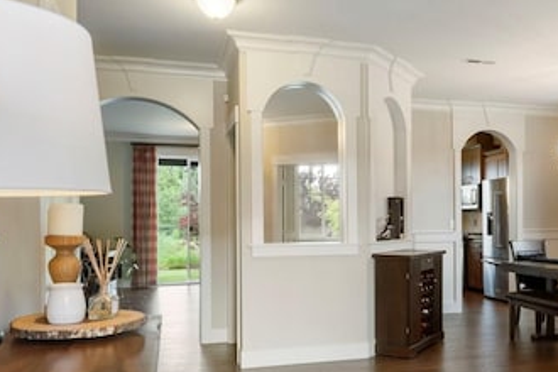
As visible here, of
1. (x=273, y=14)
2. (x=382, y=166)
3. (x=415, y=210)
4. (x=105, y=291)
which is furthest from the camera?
(x=415, y=210)

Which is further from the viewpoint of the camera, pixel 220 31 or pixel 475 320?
pixel 475 320

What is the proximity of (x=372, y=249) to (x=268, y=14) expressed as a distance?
6.90 ft

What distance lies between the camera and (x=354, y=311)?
494cm

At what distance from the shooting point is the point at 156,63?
5667mm

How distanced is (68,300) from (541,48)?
457 centimetres

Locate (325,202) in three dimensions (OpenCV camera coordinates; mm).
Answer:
(605, 210, 7430)

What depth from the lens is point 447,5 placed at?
406 centimetres

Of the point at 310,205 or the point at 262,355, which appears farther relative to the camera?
the point at 310,205

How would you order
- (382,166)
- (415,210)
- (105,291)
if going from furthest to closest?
(415,210) > (382,166) > (105,291)

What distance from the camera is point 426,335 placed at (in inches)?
203

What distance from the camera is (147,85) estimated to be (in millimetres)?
5726

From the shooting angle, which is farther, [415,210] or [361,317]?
[415,210]

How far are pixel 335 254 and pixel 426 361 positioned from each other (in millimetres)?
1181

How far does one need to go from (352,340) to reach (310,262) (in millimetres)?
773

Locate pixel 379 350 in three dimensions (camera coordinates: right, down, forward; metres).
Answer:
(0.87, 1.43, 4.91)

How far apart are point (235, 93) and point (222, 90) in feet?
2.57

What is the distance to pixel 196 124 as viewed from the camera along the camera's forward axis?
5.76 metres

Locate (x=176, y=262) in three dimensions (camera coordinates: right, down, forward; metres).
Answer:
(-2.00, 1.56, 11.97)

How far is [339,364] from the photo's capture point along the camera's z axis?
4.69m

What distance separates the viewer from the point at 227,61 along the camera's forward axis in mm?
5439

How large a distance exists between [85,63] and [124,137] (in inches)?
414

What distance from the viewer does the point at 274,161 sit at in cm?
799
